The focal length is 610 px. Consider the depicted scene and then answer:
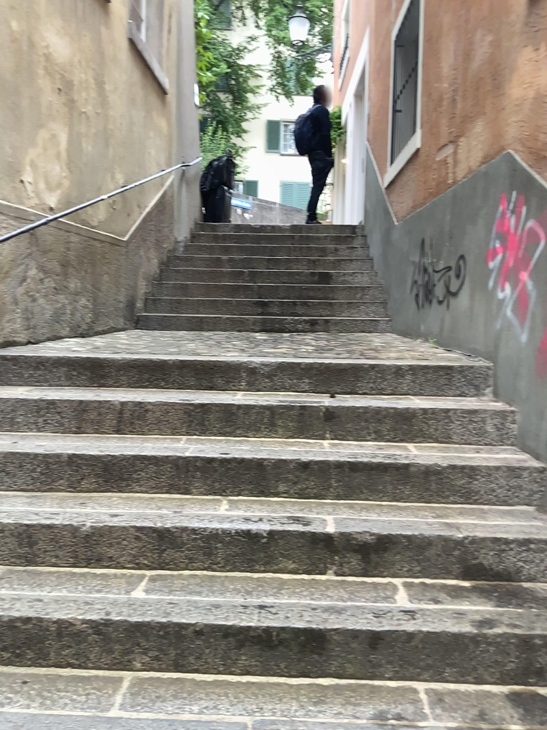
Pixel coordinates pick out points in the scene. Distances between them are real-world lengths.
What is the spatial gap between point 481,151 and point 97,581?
2.82 metres

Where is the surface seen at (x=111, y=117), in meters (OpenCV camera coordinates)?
(-1.26, -1.88, 4.74)

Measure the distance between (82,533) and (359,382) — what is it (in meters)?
1.40

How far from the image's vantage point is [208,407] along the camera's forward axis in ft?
8.64

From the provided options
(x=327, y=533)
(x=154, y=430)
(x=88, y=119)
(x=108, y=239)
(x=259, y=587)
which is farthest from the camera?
(x=108, y=239)

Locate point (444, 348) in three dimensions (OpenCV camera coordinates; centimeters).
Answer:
(99, -5, 347)

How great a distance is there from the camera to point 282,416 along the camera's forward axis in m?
2.62

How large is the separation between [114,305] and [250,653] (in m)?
3.53

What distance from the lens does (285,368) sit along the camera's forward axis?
2.94 m

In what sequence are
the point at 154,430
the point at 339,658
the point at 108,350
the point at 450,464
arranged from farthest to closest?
the point at 108,350 > the point at 154,430 > the point at 450,464 > the point at 339,658

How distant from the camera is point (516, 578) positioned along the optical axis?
1963mm

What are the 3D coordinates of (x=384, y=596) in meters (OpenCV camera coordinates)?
(0.35, 0.74, 1.87)

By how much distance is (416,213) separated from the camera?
411cm

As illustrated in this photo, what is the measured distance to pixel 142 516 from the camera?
2.11m

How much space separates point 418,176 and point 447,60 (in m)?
0.76

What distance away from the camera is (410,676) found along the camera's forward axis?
1.71 metres

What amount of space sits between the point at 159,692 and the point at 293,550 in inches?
23.6

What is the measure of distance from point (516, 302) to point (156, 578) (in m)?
1.94

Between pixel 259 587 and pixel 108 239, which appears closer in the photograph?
pixel 259 587

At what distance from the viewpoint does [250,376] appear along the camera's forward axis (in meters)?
2.88

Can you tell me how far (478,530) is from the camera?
203 centimetres

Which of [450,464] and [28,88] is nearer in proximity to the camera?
[450,464]

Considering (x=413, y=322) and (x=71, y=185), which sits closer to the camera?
(x=71, y=185)
